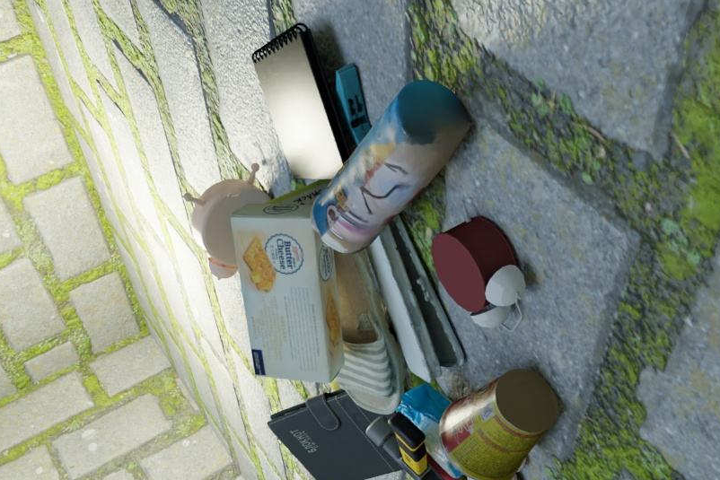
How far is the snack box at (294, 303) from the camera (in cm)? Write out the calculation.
Opposite edges: (277, 202), (304, 382)
Real size ~ 21.5 cm
Size in the image = sqrt((304 - 277)**2 + (382 - 202)**2) = 182 px
Focal length ~ 820 px
Distance = focal length * real size / size in the image = 820 * 21.5 / 182 = 96.9 cm
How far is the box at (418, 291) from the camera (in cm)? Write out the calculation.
Opposite edges: (380, 234), (439, 374)
Real size ~ 17.9 cm
Size in the image = sqrt((439 - 380)**2 + (374 - 234)**2) = 152 px
Distance = focal length * real size / size in the image = 820 * 17.9 / 152 = 96.6 cm
